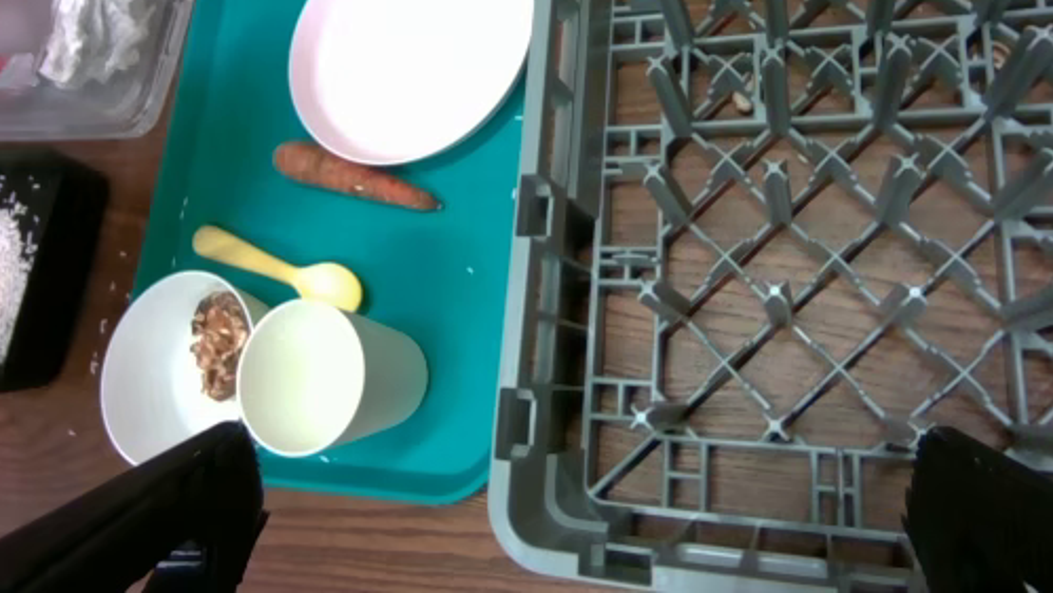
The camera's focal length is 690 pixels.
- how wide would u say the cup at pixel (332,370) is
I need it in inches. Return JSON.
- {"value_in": 4}
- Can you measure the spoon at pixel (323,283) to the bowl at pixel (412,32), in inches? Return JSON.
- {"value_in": 7}
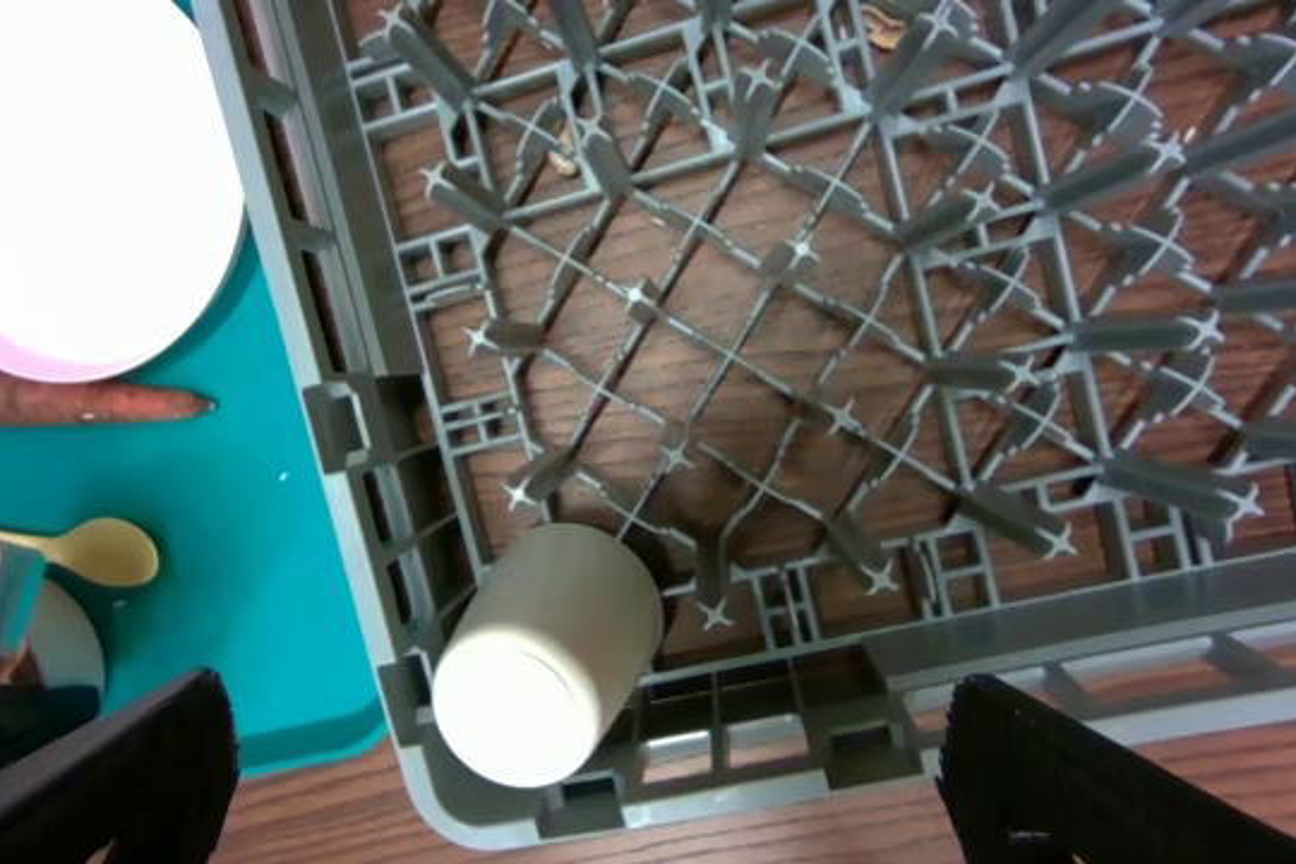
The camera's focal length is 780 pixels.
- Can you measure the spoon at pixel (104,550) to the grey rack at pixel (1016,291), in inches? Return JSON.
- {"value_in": 16}
